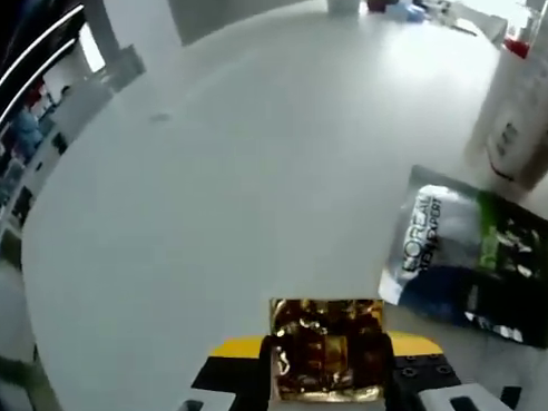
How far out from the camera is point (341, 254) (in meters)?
0.146

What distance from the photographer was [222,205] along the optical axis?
19.6 cm

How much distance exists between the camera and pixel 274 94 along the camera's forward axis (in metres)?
0.287

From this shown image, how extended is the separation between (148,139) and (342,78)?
11.37 inches

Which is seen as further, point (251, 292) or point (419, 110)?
point (419, 110)

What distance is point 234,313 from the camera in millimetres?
141

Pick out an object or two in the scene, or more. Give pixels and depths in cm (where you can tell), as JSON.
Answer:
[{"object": "crinkled gold foil packet", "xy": [325, 326], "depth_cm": 11.4}, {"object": "white tube", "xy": [528, 89]}]

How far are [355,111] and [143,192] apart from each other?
24.9cm

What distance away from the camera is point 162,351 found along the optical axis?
13.7cm

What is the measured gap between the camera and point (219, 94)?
33.0 cm

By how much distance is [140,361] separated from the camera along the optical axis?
0.442ft

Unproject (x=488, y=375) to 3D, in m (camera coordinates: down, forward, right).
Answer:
(0.103, 0.069, 0.128)

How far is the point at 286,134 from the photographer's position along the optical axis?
0.229 meters

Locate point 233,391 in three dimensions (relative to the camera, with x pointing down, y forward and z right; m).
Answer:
(0.059, 0.058, -0.016)

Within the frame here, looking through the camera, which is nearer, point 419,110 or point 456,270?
point 456,270

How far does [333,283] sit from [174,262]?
12.6 centimetres
